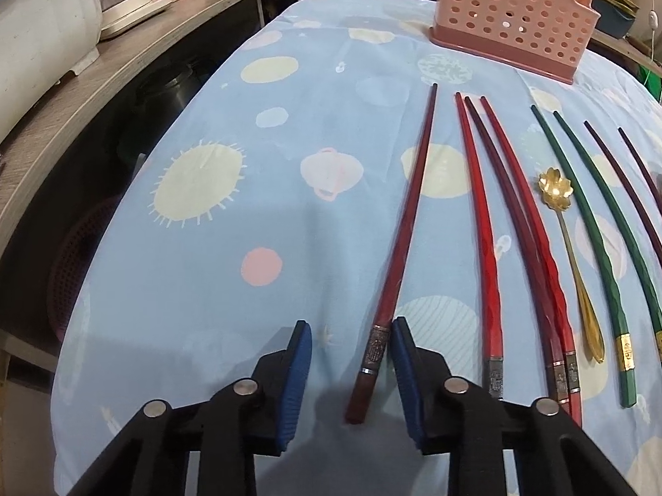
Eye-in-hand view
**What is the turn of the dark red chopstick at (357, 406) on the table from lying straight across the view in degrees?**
72

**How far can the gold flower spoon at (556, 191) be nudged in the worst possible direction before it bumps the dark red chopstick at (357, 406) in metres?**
0.073

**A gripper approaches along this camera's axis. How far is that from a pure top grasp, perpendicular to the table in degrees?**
30

